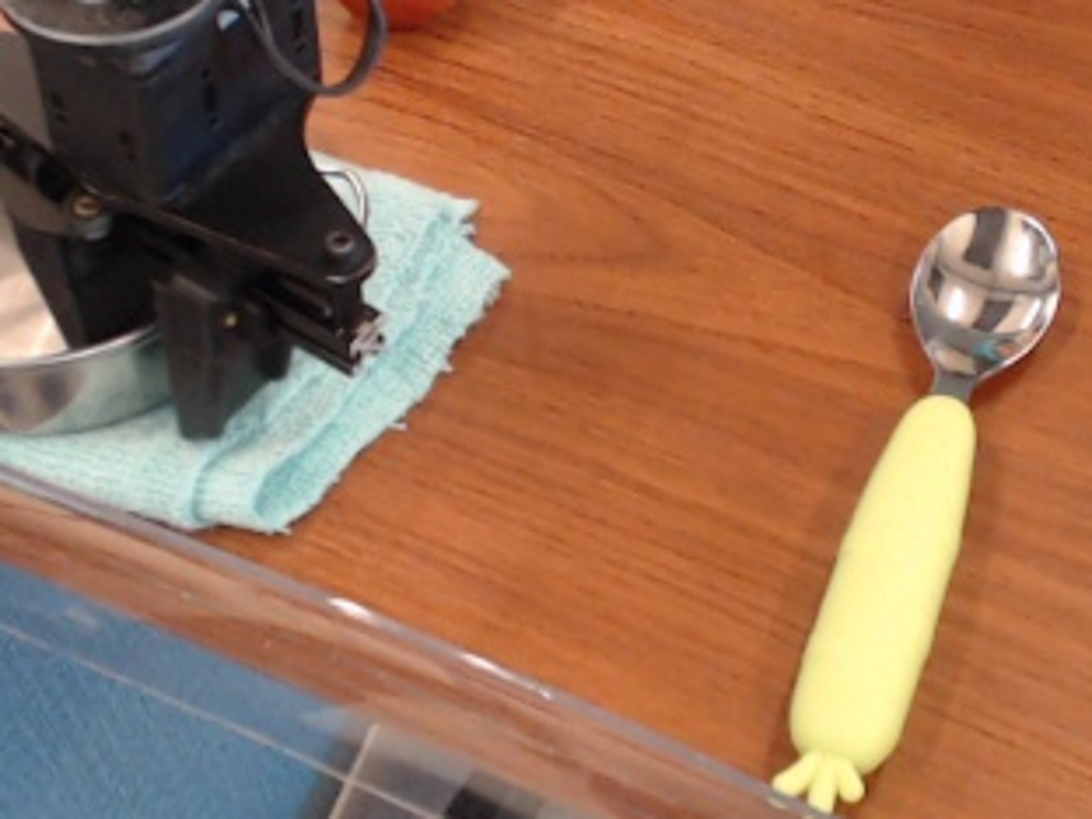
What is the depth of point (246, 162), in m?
0.393
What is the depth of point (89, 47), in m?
0.350
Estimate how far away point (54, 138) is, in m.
0.390
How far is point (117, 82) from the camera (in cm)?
36.4
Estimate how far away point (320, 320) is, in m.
0.393
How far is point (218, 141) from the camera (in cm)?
39.0
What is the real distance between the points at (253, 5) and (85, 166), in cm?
4.4
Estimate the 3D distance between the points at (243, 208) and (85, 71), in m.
0.038
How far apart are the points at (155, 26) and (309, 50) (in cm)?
5.4
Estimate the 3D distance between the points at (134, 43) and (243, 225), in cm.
4.5
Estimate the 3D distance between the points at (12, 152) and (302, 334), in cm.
7.3
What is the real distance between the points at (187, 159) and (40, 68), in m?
0.030
